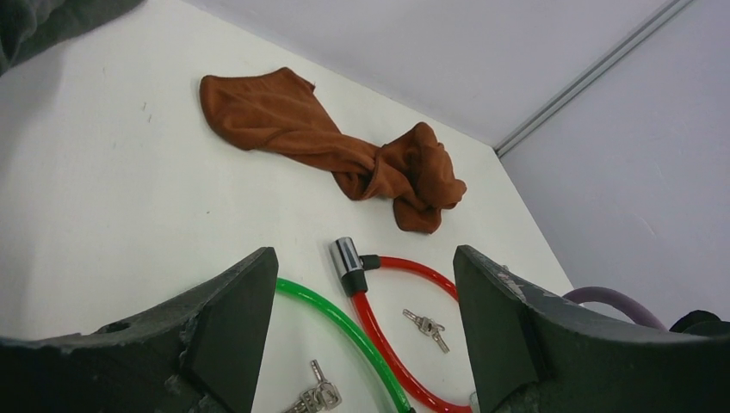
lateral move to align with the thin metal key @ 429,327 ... right by 7 centimetres
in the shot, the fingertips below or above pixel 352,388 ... above
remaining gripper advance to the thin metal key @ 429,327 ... 8 centimetres
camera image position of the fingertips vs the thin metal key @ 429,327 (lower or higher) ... higher
